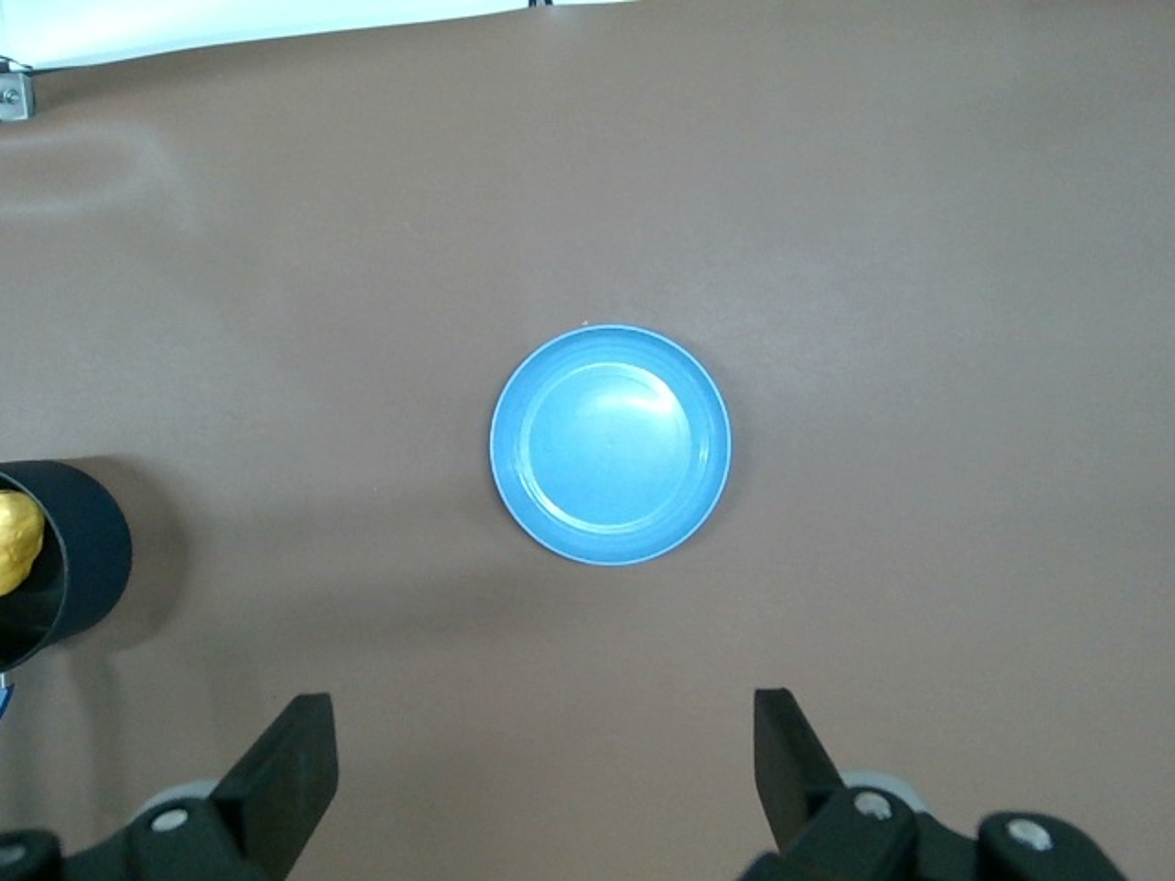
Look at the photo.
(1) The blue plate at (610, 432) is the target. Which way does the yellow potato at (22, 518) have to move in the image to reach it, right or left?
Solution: right
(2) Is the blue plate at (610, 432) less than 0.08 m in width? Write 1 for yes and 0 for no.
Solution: 0
